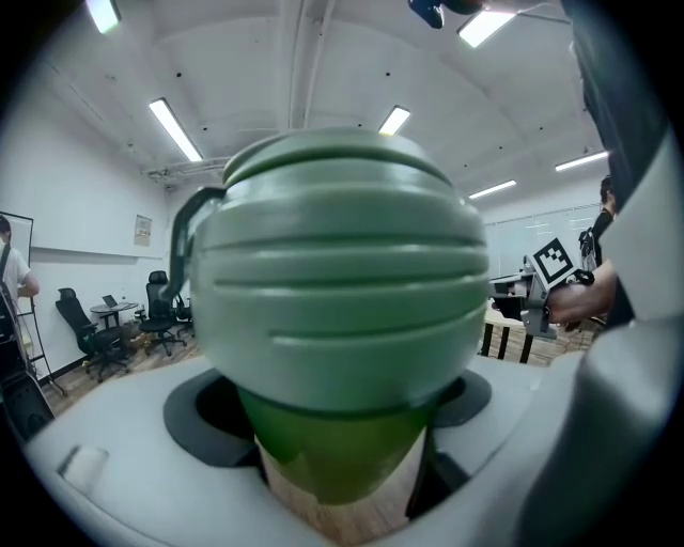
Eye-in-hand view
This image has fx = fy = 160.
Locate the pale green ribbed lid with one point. (343,268)
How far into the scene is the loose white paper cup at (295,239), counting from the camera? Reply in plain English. This image doesn't seem to have a loose white paper cup in it.
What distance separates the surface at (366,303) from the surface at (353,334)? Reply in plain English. Approximately 0.8 inches.
